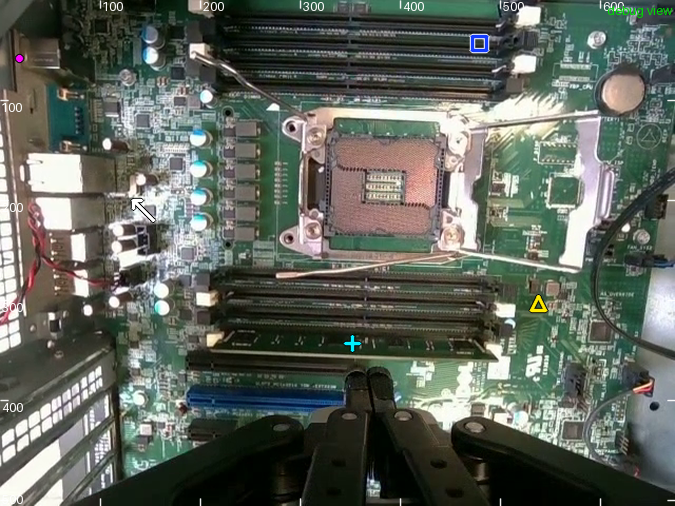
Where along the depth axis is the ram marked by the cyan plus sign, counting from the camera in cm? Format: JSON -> {"answer_cm": 20.7}
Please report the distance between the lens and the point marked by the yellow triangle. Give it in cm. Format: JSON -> {"answer_cm": 21.9}
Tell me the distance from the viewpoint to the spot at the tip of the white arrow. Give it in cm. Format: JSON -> {"answer_cm": 21.5}
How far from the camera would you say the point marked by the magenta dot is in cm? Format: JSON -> {"answer_cm": 17.9}
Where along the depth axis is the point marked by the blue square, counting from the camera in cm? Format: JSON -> {"answer_cm": 19.6}
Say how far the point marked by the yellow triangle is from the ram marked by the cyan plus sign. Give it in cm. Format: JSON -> {"answer_cm": 10.1}
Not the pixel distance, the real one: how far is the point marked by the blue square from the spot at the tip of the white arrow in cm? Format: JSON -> {"answer_cm": 18.9}
